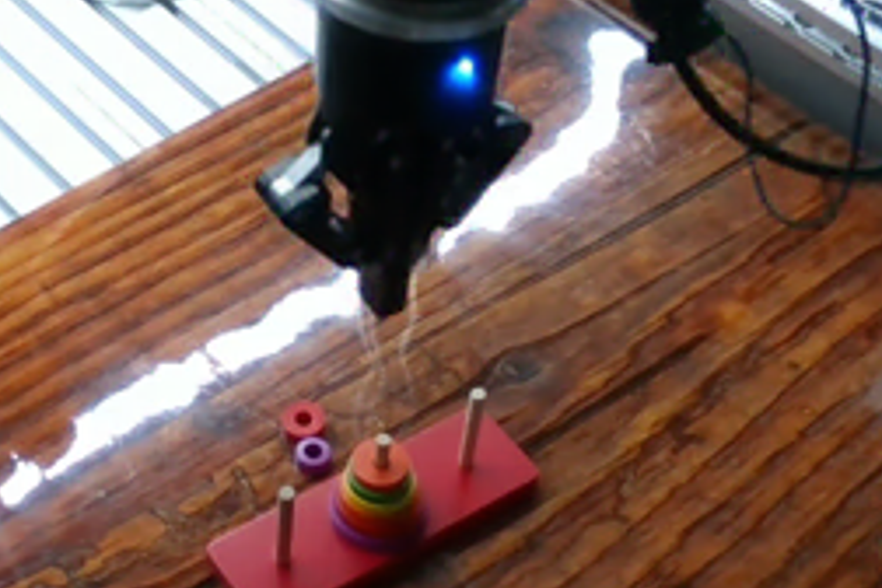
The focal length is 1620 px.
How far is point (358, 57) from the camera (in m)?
0.61
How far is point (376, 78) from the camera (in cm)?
60.8
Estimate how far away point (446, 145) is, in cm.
65.8
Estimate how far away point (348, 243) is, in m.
0.68
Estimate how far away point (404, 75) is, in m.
0.60
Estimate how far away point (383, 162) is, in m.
0.65
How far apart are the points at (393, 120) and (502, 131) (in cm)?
8.8
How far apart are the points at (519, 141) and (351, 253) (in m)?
0.09
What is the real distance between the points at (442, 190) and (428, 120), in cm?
6.5
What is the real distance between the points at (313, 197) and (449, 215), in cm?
7.4
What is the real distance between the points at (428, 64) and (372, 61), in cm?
2.1
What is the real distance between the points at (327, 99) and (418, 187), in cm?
6.8
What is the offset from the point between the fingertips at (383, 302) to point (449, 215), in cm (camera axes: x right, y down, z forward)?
2.7, -3.5, -3.9
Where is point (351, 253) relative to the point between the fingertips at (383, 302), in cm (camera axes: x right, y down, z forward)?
-1.6, -1.6, -5.6
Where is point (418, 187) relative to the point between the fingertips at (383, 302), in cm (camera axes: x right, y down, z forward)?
1.2, -4.4, -5.8
